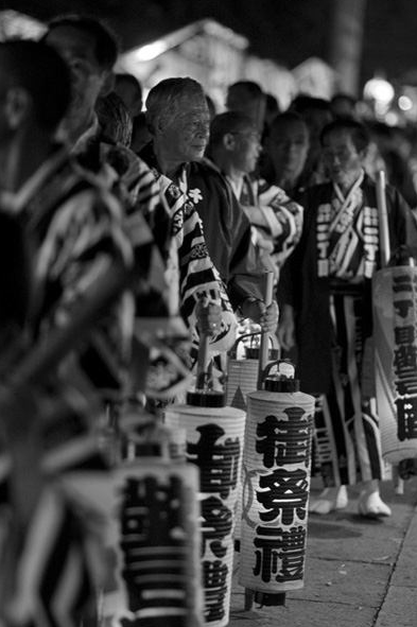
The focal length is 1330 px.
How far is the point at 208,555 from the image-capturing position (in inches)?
170

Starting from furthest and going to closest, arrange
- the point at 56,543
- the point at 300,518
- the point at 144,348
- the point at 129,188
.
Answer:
the point at 300,518
the point at 129,188
the point at 144,348
the point at 56,543

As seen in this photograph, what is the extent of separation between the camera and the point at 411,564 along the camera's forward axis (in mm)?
6079

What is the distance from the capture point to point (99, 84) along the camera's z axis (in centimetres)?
372

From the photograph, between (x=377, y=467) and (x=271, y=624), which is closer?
(x=271, y=624)

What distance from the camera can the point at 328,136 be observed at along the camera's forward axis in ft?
22.7

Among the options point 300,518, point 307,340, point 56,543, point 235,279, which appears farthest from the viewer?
point 307,340

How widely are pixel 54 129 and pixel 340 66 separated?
78.3ft

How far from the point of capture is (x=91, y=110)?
3694 millimetres

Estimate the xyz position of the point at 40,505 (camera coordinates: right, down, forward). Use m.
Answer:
(-0.32, 0.37, 2.55)

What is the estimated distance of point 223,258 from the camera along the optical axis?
5802mm

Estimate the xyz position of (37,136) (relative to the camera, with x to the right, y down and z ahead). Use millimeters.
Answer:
(-361, -374, 2809)

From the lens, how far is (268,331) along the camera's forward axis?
17.8ft

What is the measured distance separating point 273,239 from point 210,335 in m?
2.49

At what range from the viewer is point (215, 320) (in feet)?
14.8

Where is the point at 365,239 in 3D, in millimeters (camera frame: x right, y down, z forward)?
(811, -384, 6854)

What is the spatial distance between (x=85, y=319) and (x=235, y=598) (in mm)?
3034

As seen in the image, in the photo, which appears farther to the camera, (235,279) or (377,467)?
(377,467)

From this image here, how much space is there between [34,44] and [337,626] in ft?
9.95

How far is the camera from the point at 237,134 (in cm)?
654

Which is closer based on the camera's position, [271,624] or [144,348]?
[144,348]

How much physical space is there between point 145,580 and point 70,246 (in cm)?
85

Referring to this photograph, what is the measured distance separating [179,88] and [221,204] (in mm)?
848
